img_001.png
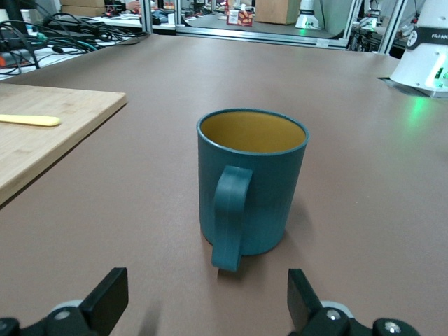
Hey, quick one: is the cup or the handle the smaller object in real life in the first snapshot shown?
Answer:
handle
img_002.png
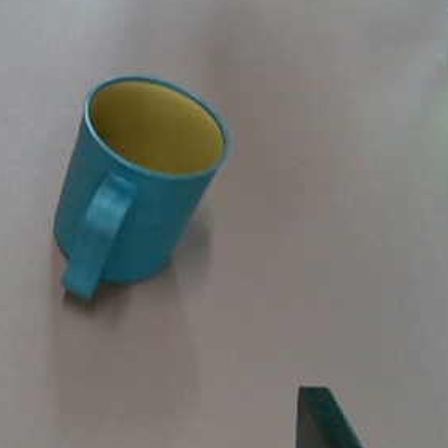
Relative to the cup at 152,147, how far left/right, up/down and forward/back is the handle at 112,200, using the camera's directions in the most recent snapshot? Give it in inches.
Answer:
left by 0.8 / down by 1.1 / back by 3.1
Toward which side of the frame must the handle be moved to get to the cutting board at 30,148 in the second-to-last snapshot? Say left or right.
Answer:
left
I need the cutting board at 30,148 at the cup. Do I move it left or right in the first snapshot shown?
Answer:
right
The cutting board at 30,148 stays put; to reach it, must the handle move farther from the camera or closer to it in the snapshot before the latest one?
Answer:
farther
